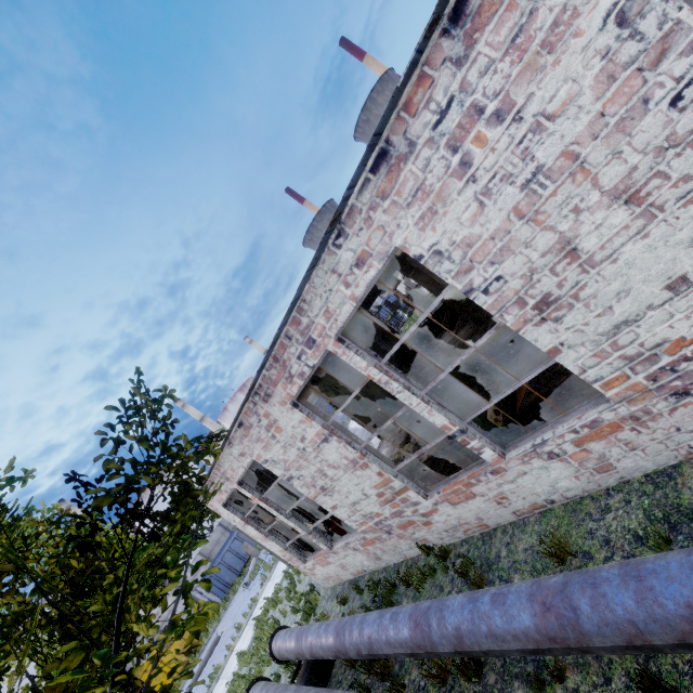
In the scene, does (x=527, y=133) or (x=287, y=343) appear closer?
(x=527, y=133)

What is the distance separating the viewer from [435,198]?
3570mm

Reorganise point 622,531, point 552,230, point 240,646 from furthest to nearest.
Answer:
point 240,646, point 622,531, point 552,230

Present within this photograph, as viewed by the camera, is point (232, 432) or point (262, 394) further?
point (232, 432)

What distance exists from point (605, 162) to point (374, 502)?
6.68 metres

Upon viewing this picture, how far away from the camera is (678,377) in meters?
3.65

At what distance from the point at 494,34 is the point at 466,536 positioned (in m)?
7.38

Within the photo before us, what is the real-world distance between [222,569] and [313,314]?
96.3 feet

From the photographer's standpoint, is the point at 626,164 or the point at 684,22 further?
the point at 626,164

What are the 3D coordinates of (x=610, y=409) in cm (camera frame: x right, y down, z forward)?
(314, 76, 413)

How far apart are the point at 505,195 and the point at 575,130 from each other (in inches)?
26.8

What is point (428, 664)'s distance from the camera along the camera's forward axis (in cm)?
560

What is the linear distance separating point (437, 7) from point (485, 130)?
3.19ft

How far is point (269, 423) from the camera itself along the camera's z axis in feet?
23.2

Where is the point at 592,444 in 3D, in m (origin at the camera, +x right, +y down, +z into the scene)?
(3.19, 1.27, 4.49)

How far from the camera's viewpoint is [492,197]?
338 cm

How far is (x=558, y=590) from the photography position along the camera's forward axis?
10.1 ft

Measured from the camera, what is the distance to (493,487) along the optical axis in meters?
5.64

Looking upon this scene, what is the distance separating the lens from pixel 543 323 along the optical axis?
387 cm

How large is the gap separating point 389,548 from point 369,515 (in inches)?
47.6

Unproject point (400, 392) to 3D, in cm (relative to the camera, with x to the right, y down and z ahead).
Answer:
(81, 70, 525)

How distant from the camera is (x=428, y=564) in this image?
271 inches

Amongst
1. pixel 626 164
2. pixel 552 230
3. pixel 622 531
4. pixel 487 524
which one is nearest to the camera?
pixel 626 164
